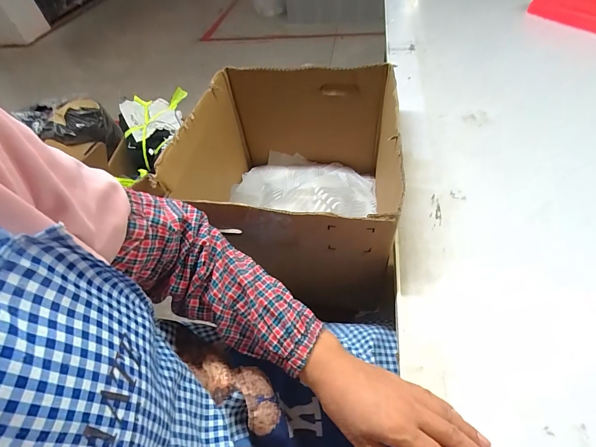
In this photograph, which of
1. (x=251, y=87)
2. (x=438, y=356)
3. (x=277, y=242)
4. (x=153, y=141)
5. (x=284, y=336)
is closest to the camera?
(x=284, y=336)

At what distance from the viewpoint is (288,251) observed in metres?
0.48

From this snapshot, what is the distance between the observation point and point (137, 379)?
0.19 meters

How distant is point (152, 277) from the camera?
307 millimetres

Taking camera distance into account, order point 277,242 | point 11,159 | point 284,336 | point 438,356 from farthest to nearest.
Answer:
point 277,242, point 438,356, point 284,336, point 11,159

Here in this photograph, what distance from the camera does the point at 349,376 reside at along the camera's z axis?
308 mm

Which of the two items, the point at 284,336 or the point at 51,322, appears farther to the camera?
the point at 284,336

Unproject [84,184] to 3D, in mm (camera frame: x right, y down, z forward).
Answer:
(-152, -28, 224)

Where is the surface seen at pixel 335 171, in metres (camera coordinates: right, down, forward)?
(0.093, -0.130, 0.786)

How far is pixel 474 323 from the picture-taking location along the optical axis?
38.9 cm

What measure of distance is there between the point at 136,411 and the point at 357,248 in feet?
1.00

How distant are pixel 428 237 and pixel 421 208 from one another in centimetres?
5.2

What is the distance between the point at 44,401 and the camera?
0.470ft

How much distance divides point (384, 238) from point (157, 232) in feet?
0.86

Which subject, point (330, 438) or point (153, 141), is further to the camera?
point (153, 141)

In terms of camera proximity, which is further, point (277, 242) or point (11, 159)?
point (277, 242)

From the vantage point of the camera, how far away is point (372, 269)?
464 mm

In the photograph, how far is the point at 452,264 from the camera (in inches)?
17.37

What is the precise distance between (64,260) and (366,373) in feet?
0.89

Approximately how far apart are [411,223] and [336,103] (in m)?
0.37

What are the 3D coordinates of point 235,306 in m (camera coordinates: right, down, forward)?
(-0.066, 0.086, 0.328)

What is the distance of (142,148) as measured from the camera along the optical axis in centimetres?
148.3

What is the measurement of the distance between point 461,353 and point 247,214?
306 mm
